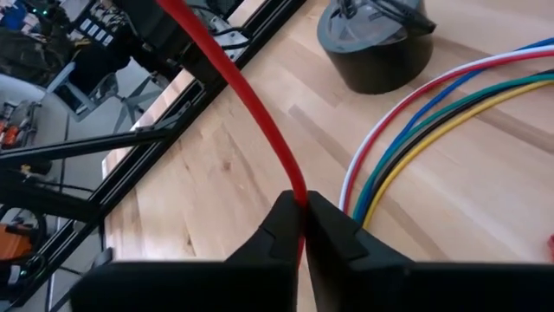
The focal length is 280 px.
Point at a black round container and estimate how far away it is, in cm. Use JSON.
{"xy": [379, 53], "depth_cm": 25.9}
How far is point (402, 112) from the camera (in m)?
0.29
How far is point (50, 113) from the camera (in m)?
3.93
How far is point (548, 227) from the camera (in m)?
0.19
